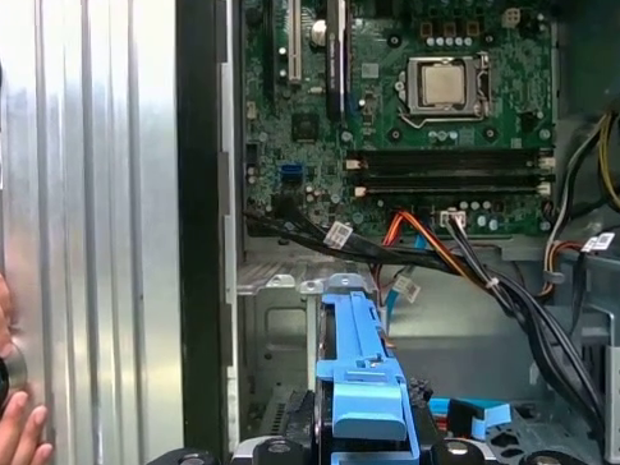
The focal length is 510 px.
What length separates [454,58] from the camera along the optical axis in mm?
387

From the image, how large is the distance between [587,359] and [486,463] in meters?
0.340

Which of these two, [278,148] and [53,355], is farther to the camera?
[53,355]

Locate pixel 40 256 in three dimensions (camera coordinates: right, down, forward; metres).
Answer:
(-0.229, 0.020, 0.435)

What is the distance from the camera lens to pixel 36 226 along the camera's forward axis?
433 mm

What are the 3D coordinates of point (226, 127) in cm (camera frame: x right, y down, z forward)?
(-4.1, -5.3, 25.2)

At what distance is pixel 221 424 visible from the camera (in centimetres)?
25.6

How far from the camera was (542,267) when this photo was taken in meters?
0.405

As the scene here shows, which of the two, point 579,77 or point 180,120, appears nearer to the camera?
point 180,120

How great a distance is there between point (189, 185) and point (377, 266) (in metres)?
0.155

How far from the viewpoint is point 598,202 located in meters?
0.397

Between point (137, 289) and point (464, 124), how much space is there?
11.87 inches

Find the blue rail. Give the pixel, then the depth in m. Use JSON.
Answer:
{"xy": [359, 395], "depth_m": 0.123}

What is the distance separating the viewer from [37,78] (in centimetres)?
42.6

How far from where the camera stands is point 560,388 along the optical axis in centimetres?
29.3

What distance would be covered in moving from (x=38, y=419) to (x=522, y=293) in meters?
0.400

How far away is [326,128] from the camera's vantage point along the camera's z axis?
0.398m

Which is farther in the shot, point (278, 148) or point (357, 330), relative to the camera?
point (278, 148)
